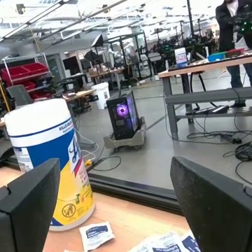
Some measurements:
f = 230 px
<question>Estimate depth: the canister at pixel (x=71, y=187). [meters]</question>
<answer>0.37</answer>
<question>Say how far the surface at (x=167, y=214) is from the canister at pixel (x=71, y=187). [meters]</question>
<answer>0.16</answer>
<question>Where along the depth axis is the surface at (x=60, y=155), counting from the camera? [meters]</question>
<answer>0.35</answer>
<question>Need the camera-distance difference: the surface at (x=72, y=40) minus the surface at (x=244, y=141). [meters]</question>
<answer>2.35</answer>
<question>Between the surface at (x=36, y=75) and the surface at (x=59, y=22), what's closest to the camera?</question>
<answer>surface at (x=36, y=75)</answer>
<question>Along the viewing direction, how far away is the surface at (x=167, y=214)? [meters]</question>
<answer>0.38</answer>
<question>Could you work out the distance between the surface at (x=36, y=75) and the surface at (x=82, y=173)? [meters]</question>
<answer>3.72</answer>
